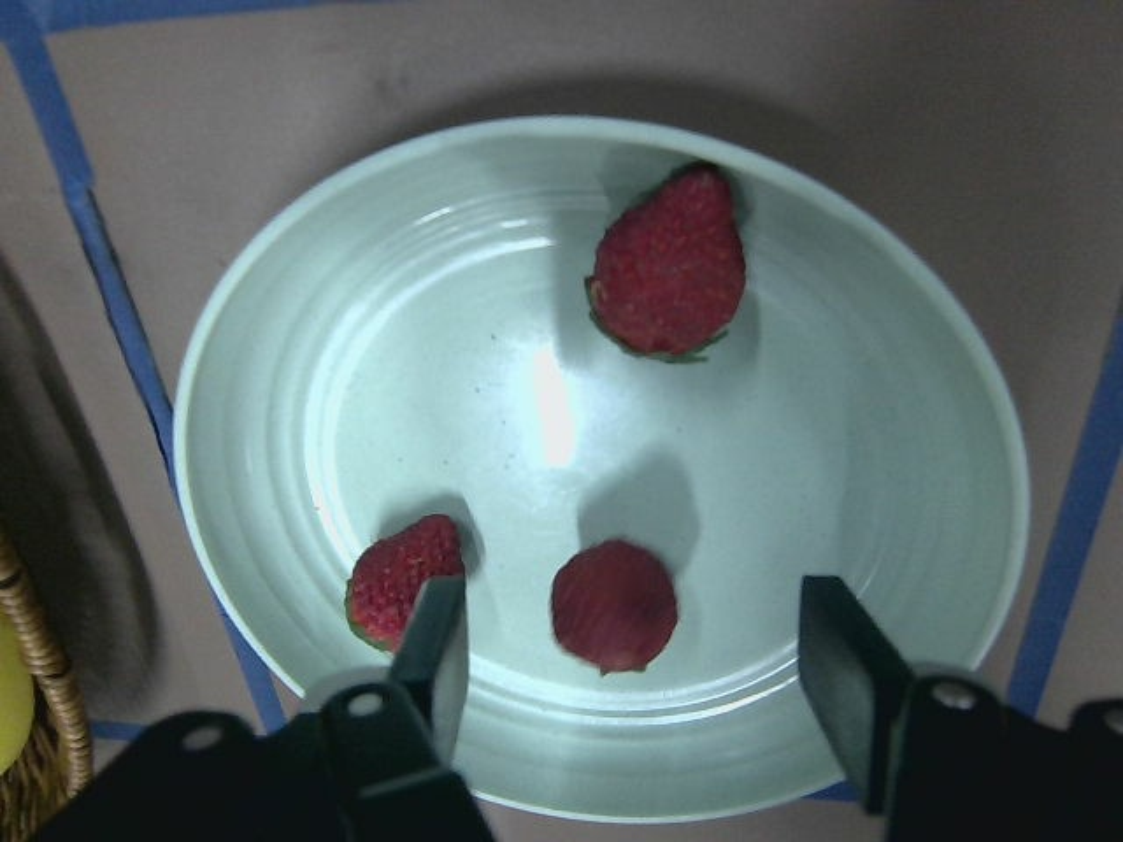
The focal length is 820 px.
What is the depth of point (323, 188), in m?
0.160
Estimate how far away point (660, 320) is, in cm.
15.3
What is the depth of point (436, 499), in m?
0.216
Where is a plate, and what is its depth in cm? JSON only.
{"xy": [843, 404], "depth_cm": 18.2}
